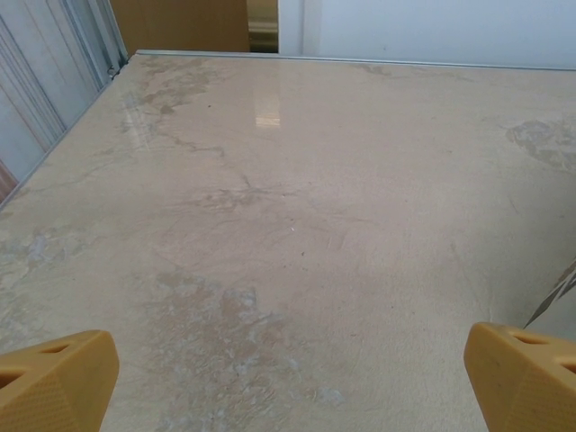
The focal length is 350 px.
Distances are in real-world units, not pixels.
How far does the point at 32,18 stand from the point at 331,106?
1.120ft

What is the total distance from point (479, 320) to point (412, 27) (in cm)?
44.9

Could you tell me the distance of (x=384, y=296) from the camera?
23.6cm

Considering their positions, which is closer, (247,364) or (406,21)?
(247,364)

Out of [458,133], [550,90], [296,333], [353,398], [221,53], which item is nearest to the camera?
[353,398]

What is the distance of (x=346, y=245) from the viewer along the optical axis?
264 mm

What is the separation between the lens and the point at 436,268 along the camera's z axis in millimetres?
249

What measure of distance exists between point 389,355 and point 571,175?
25.1cm

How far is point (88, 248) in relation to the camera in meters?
0.265

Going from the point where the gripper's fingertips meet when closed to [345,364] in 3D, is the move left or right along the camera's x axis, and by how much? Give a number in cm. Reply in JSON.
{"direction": "right", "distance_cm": 3.5}

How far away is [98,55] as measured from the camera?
475 millimetres

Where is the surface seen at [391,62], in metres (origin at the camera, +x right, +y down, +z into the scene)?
(0.140, -0.199, 0.459)

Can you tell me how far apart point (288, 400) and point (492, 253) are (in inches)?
7.12

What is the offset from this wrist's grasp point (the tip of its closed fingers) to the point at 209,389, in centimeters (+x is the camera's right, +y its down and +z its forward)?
(-4.4, 6.6, 10.5)

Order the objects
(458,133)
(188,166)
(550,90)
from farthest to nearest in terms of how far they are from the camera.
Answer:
(550,90), (458,133), (188,166)

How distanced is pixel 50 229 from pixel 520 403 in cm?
31.3

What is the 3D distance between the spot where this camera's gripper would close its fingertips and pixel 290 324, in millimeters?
135

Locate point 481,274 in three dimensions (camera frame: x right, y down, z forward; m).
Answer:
(0.139, 0.043, 0.245)

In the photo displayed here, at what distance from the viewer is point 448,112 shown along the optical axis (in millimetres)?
379

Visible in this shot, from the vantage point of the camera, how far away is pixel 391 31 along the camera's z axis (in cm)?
51.7

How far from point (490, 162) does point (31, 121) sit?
48.2 cm

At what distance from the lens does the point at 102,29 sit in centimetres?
46.6

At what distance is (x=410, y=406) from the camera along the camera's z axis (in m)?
0.191

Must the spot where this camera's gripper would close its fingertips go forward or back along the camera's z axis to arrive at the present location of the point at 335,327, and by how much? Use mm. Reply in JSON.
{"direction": "forward", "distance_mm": 128}

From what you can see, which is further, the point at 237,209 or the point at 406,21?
the point at 406,21

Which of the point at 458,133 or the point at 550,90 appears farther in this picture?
the point at 550,90

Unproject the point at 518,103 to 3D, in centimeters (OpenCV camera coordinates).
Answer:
(26.4, -12.5, 39.1)
